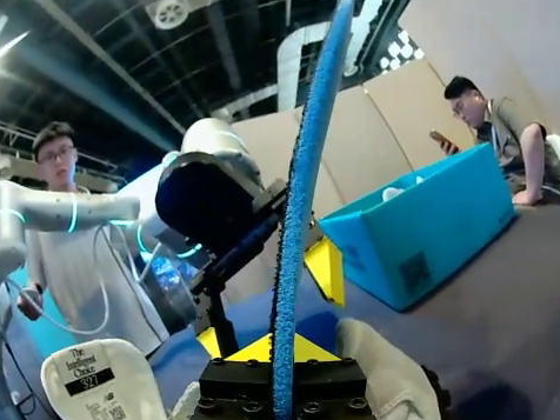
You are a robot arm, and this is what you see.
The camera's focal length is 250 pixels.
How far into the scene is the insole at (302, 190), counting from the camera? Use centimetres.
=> 6.9 centimetres.
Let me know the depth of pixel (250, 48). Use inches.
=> 171.6 inches.
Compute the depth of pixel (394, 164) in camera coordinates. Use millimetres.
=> 2205 millimetres.
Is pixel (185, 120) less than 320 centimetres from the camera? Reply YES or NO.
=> NO.
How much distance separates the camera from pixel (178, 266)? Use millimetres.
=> 2034 millimetres.
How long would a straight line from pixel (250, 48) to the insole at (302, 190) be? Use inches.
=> 216.7 inches.
